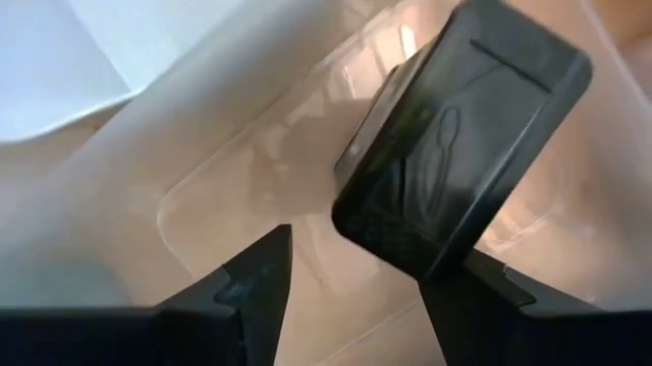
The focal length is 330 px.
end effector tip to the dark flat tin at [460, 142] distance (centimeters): 5.4
